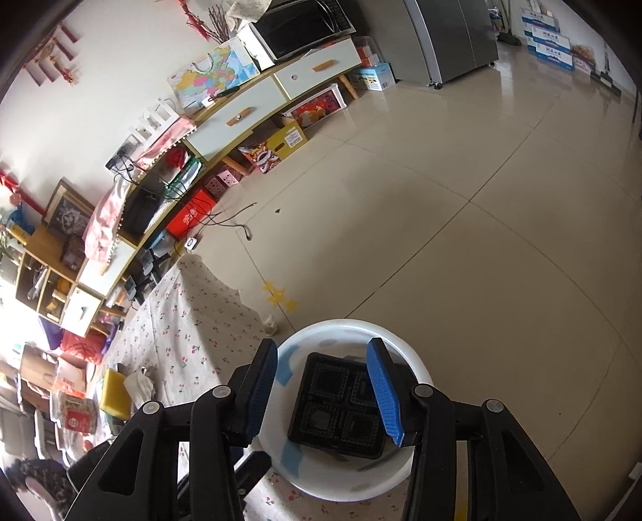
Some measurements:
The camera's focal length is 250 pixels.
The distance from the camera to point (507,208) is fifty-one centimetres.
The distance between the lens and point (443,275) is fifty-two centimetres.
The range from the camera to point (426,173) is sixty-seven centimetres.
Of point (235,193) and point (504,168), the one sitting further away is point (235,193).
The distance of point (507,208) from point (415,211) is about twenty-seven centimetres.
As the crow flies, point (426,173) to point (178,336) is seventy-six centimetres.
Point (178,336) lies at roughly thirty-three centimetres from the camera.
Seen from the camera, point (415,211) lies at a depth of sixty-three centimetres.
